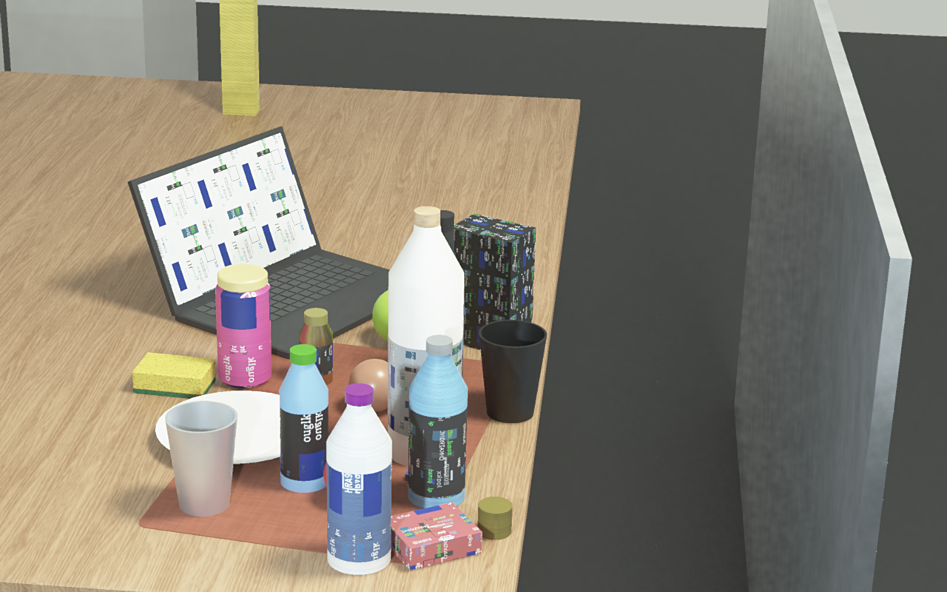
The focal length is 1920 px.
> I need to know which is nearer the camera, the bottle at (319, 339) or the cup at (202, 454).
the cup
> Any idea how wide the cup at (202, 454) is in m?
0.07 metres
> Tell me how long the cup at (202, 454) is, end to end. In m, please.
0.13 metres
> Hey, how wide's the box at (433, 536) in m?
0.09 metres
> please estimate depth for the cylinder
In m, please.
2.13 metres
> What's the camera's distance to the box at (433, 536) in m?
2.08 metres
